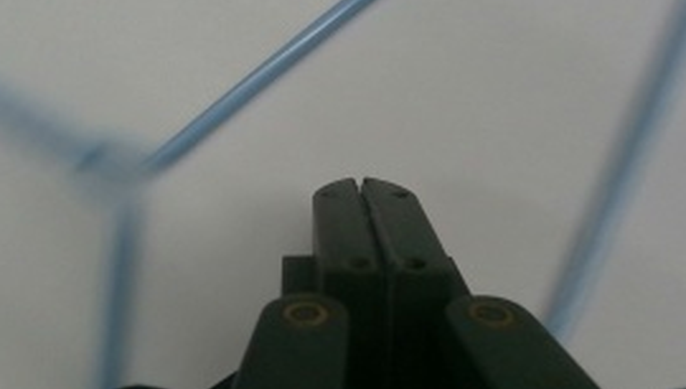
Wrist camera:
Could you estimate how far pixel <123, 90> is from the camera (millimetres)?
160 millimetres

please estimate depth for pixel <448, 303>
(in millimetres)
76 millimetres

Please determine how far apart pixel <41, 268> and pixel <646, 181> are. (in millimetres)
175 millimetres

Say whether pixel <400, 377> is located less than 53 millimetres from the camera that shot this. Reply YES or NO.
NO

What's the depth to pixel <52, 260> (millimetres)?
153 millimetres

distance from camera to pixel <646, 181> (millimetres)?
162 millimetres

